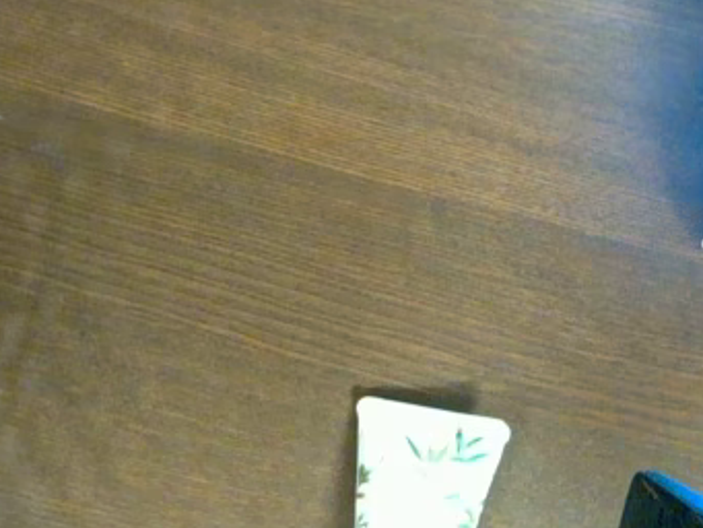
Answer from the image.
camera range to point <518, 240> - 37.5 centimeters
point <56, 188> distance to camera - 35.1 centimeters
dist point <324, 417> to point <541, 201> - 16.7 centimeters
point <438, 184> camera range - 37.3 centimeters
range to point <574, 510> - 36.6 centimeters
sensor-to-point <324, 417> distance - 35.6 centimeters
Euclidean point <574, 510>–point <304, 186> - 22.7 centimeters
point <541, 201> distance from viewpoint - 37.8 centimeters
